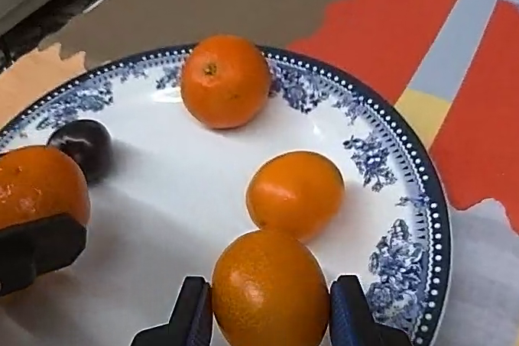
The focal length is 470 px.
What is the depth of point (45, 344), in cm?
14.9
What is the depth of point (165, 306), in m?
0.158
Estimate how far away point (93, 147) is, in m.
0.189
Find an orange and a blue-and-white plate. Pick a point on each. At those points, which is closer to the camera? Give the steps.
Orange: at (269, 286), depth ≈ 10.9 cm
Blue-and-white plate: at (171, 201), depth ≈ 19.0 cm
Depths: 10.9 < 19.0
Closer to the camera: orange
